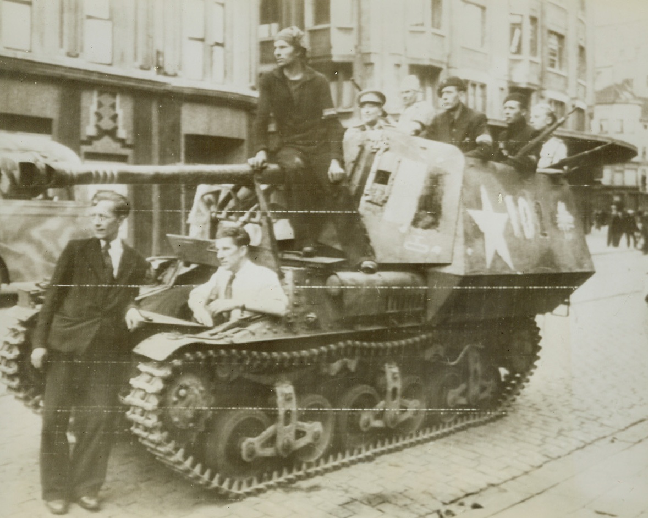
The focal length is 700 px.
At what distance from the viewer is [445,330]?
6.10 meters

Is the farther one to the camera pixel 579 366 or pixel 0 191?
pixel 579 366

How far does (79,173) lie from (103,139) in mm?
461

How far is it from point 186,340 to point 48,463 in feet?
3.99

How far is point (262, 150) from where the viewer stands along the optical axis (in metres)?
5.11

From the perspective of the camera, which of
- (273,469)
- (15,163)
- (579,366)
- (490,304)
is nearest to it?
(15,163)

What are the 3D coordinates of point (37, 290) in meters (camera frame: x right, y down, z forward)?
(-2.11, 0.23, 5.12)

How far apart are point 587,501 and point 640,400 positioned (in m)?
1.84

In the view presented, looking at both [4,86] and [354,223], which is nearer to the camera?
[4,86]

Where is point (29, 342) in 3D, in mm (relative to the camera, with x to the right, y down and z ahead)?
(-2205, 625, 5219)

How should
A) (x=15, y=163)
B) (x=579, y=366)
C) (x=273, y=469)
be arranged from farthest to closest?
1. (x=579, y=366)
2. (x=273, y=469)
3. (x=15, y=163)

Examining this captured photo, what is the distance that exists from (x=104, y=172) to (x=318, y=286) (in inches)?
66.1

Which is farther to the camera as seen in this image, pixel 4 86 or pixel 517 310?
pixel 517 310

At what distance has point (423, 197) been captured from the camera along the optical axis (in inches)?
221

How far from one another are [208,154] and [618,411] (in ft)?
14.0

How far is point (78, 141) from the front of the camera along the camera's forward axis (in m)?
4.55

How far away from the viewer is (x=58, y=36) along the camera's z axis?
459 cm

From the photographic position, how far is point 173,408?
4355 mm

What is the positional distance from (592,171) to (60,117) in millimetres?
4431

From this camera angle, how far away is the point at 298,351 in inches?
197

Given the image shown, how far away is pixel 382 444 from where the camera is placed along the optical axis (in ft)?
18.6

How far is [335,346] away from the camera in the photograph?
203 inches

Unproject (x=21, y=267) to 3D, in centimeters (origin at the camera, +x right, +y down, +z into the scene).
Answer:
(-208, 6, 479)
